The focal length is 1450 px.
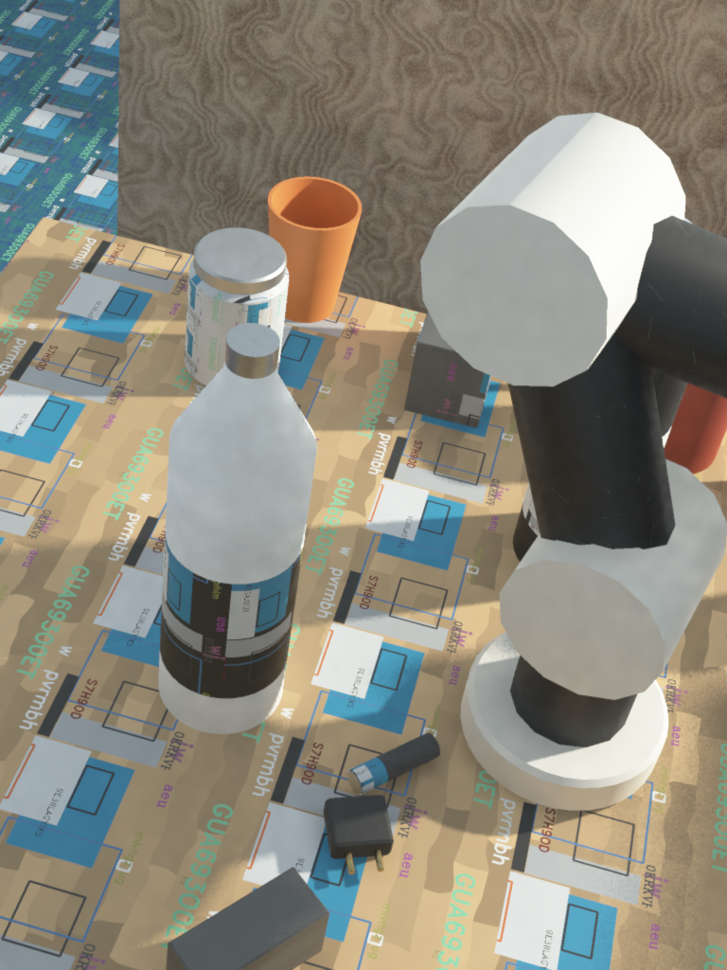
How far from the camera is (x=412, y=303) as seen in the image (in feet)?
5.41

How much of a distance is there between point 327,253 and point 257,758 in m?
0.48

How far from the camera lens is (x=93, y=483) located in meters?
1.15

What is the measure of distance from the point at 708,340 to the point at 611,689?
234 mm

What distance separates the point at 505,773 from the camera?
97.9cm

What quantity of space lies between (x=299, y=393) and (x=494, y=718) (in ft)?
1.27

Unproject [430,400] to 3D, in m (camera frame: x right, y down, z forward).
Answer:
(0.057, -0.073, 1.246)

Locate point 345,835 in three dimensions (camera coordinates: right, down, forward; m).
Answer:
(-0.011, 0.224, 0.929)

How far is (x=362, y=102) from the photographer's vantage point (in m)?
1.50

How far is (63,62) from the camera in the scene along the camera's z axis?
3.28 m

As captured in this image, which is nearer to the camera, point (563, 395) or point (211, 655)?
point (563, 395)

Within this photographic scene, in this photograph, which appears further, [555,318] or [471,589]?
[471,589]

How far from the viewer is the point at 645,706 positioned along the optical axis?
3.328 ft

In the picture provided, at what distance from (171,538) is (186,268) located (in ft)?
1.75

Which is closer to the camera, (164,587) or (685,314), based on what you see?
(685,314)

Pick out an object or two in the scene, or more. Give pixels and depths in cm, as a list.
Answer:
- plug [358, 829]: 93.3 cm
- bottle [234, 540]: 86.0 cm

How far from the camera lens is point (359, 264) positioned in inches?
64.18

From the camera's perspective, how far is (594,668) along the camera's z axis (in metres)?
0.89
